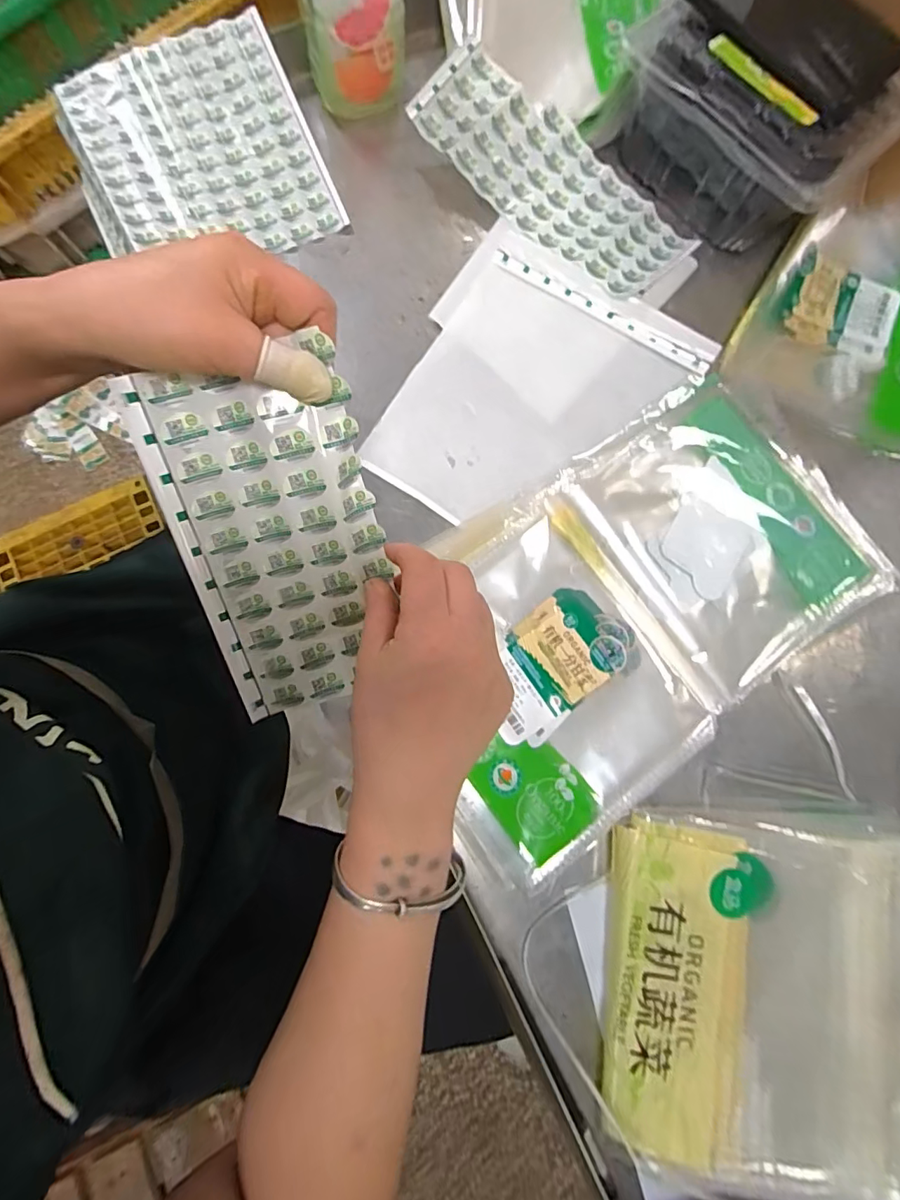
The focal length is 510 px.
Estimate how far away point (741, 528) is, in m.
0.388
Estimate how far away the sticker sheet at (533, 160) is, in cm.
44.9
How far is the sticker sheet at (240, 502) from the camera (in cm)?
28.9
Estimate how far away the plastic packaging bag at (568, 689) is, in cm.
38.0
